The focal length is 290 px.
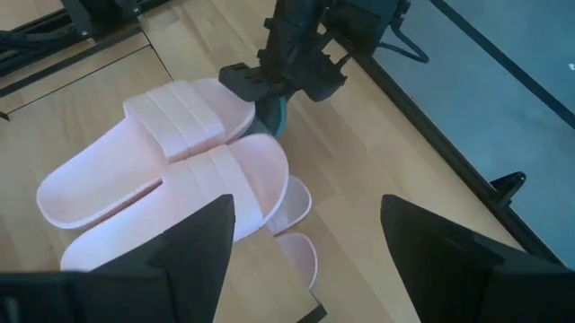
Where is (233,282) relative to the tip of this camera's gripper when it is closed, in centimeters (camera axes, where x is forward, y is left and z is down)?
(19.5, 6.8, 10.9)

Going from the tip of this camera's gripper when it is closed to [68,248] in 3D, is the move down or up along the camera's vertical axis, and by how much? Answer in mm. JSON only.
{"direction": "down", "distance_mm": 69}

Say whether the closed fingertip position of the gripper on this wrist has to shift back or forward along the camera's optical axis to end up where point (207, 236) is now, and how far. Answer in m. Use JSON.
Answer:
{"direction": "back", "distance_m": 0.037}

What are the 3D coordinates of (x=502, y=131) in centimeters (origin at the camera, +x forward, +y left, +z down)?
(148.0, -109.3, -14.5)

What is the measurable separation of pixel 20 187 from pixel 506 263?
0.65 metres

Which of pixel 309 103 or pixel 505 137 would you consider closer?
pixel 309 103

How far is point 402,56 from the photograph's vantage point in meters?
1.62

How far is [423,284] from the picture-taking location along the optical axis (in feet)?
0.27

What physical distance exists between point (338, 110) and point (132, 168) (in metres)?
0.36

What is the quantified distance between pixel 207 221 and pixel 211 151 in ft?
0.77

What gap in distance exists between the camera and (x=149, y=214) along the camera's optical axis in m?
0.30

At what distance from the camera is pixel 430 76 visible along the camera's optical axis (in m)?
1.58

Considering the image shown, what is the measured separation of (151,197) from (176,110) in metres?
0.10

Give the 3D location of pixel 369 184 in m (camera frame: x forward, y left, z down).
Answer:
(0.500, -0.139, 0.042)

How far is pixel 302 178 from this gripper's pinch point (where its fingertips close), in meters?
0.39

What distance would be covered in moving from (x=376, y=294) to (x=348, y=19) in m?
0.39

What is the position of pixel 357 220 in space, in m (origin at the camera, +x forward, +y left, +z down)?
(0.480, -0.113, 0.099)

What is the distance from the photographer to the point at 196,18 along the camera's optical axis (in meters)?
0.61

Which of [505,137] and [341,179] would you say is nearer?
[341,179]

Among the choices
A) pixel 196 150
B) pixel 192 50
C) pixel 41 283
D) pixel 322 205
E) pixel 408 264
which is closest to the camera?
pixel 41 283

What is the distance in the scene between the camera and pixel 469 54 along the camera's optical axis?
1645 mm

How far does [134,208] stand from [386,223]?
28.3 cm

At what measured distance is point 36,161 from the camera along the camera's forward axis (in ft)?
1.64

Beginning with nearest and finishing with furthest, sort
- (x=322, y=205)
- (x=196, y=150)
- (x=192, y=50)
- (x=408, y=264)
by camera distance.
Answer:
(x=408, y=264), (x=196, y=150), (x=322, y=205), (x=192, y=50)

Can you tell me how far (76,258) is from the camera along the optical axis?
28.4cm

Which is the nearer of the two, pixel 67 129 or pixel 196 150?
pixel 196 150

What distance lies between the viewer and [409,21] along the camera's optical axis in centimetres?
171.3
